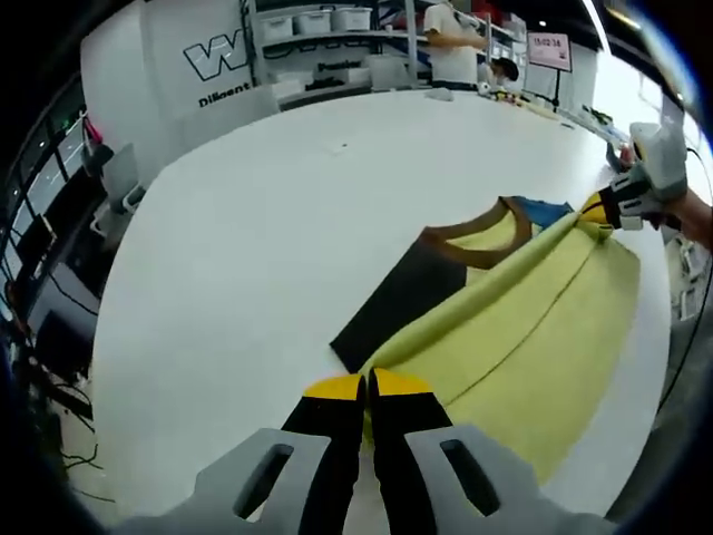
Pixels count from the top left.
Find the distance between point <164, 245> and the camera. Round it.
Around 10in.

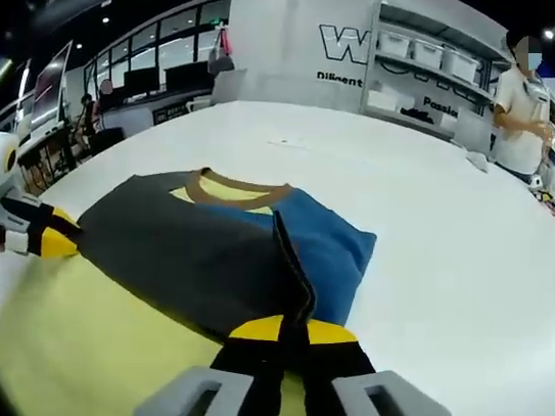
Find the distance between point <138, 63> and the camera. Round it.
Around 113in.

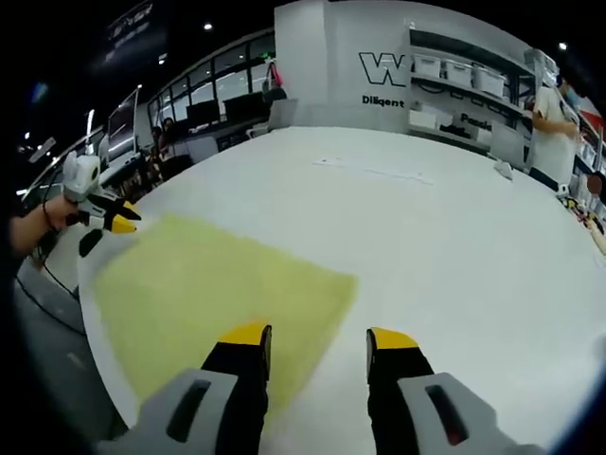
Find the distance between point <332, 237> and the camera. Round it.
Around 9in.

